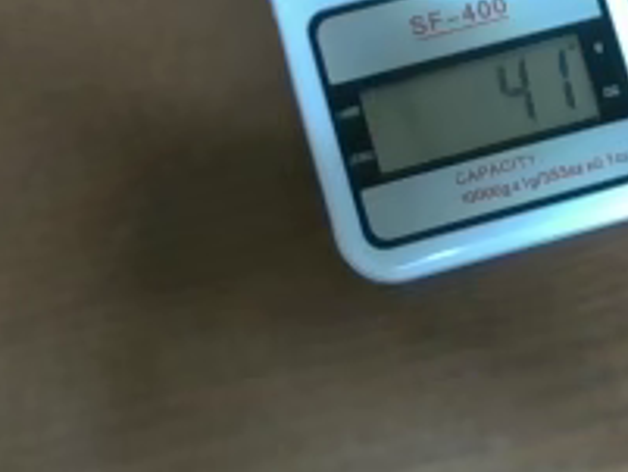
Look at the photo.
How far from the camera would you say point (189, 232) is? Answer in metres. About 0.239 m from the camera.
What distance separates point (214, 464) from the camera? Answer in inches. The depth is 8.9 in.
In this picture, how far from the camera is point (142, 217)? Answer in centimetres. About 24.1 cm.
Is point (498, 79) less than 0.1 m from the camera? No
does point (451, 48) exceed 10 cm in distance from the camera Yes
